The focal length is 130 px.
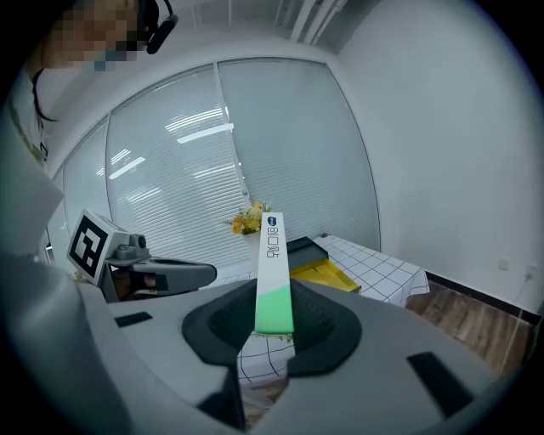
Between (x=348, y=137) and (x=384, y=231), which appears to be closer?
(x=348, y=137)

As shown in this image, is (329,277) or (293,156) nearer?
(329,277)

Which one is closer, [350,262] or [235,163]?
[350,262]

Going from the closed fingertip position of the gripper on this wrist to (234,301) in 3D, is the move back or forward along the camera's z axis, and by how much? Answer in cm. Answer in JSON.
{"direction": "back", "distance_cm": 3.8}

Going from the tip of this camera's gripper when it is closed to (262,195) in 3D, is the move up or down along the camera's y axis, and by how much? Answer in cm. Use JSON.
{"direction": "up", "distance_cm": 18.3}

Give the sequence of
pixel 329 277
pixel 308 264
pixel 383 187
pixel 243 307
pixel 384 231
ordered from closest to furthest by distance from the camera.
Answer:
pixel 243 307 → pixel 329 277 → pixel 308 264 → pixel 383 187 → pixel 384 231

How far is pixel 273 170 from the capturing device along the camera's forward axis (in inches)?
31.39

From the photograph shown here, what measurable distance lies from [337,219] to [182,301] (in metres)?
1.008

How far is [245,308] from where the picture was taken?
0.254 feet

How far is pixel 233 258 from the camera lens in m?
0.804

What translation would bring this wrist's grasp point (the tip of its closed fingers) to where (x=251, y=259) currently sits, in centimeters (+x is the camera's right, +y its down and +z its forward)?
(-8.2, 12.1, 39.0)

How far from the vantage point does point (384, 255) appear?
16.76 inches

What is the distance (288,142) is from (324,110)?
46.0cm

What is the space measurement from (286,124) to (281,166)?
31.6 centimetres

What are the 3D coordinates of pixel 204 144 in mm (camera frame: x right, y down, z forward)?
(-445, -468, 707)

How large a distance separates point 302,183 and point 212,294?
84.5 cm

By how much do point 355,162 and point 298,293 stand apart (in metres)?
1.156

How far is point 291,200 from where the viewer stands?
2.738ft

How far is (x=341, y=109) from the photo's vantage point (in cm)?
83.9

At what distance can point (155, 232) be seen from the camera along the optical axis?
2.263 feet

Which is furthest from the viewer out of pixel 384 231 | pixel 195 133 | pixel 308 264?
pixel 384 231

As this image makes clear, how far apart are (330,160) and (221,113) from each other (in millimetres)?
838

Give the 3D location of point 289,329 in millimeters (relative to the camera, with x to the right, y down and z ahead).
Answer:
(10, 73, 67)

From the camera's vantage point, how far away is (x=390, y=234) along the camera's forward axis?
0.901m

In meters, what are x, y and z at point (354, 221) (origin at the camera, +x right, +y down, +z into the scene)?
(0.650, 0.040, 0.935)

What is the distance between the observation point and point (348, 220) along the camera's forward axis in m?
0.924

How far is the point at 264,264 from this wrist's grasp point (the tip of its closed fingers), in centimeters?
1.6
